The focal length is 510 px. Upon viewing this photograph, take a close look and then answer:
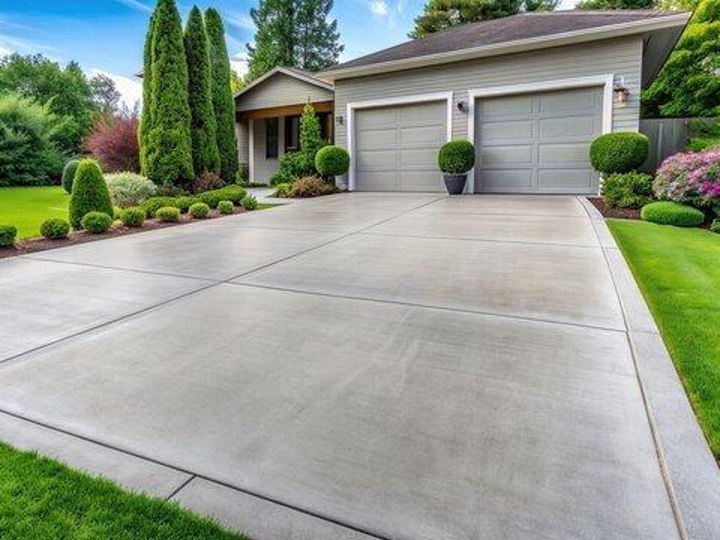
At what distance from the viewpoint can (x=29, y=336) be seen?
293cm

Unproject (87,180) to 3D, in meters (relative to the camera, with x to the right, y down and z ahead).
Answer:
(-3.95, -1.29, 7.12)

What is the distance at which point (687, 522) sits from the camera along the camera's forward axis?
151cm

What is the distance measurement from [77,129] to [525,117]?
62.4 ft

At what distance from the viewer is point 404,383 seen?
236cm

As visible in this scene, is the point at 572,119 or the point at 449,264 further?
the point at 572,119

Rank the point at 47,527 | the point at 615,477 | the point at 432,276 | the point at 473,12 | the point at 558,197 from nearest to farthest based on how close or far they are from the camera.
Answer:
the point at 47,527 < the point at 615,477 < the point at 432,276 < the point at 558,197 < the point at 473,12

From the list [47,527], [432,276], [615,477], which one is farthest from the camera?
[432,276]

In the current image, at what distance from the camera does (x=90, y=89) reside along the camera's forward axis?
1646 inches

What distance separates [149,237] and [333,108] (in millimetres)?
8935

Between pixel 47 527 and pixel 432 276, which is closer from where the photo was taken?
pixel 47 527

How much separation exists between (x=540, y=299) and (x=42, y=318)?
338 cm

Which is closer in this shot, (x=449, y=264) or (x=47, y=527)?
(x=47, y=527)

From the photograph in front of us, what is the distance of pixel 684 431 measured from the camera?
197cm

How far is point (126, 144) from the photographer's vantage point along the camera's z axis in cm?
1347

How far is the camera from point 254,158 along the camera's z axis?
1767cm

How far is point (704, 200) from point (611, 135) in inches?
117

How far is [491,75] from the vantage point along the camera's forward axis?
11261mm

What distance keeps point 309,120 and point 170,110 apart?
4.25m

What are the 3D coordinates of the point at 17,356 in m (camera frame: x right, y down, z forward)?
(-1.85, 0.46, 2.64)

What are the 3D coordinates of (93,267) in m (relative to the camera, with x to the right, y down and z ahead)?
(-2.57, -0.02, 4.75)

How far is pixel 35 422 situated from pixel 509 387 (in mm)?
2019

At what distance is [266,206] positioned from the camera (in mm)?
10201
